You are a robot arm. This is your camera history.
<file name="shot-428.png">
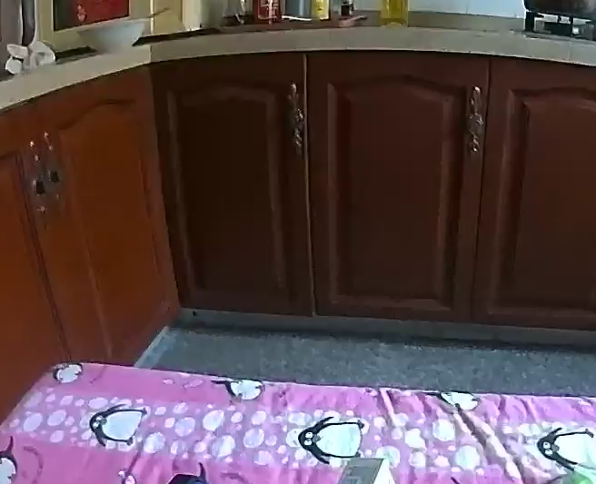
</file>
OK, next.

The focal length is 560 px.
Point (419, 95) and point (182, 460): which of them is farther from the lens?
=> Point (419, 95)
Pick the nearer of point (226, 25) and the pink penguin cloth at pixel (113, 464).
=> The pink penguin cloth at pixel (113, 464)
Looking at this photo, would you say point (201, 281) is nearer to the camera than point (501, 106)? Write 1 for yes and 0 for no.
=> 0
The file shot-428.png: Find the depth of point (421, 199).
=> 128 cm
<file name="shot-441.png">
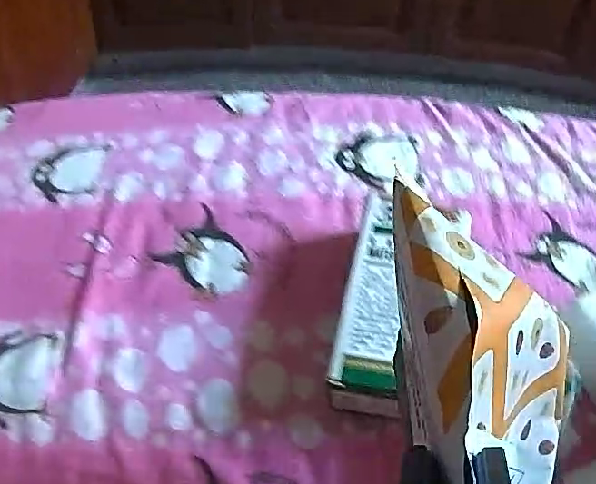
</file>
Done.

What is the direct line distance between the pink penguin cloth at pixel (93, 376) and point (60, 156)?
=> 16 cm
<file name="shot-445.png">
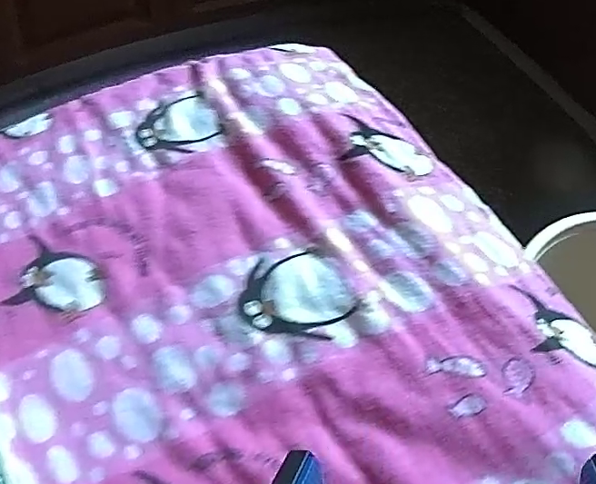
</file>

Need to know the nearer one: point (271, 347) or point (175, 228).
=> Point (271, 347)
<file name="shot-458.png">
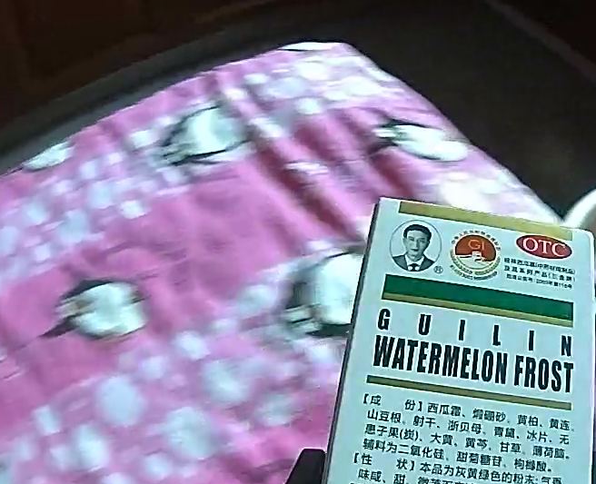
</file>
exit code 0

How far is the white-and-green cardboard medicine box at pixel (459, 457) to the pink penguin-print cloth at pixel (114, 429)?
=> 17 cm
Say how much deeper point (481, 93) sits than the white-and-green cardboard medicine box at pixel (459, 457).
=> 108 cm
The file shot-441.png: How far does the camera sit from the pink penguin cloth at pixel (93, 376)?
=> 24 cm
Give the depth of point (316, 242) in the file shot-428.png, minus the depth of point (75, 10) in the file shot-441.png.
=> 26 cm
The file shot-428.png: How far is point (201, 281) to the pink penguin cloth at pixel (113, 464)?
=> 110 cm
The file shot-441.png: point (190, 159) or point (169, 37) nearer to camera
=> Point (190, 159)
